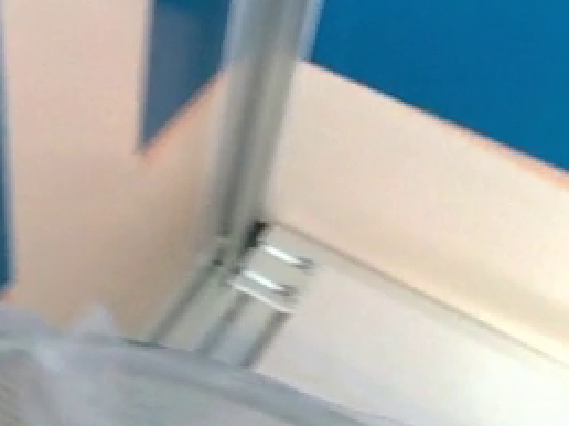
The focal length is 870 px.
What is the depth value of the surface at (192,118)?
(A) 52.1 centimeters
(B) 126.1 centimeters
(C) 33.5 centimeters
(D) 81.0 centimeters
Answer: (A)
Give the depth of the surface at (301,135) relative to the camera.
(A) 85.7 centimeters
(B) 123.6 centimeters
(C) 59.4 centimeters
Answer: (C)
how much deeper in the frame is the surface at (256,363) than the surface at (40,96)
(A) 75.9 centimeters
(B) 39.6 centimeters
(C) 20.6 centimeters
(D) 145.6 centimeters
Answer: (C)
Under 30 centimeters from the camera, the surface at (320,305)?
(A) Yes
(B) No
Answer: (B)
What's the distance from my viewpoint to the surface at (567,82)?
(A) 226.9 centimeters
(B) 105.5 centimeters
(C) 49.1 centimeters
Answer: (C)
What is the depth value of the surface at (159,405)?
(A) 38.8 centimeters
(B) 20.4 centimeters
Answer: (B)
